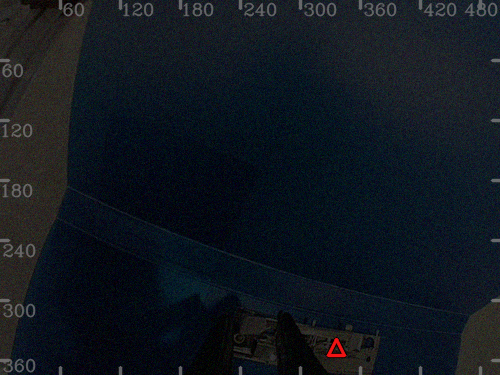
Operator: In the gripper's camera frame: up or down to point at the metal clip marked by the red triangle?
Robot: down
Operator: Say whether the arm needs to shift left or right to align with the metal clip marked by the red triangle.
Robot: right
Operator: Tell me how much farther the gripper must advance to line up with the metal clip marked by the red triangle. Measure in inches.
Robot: 0.7 inches
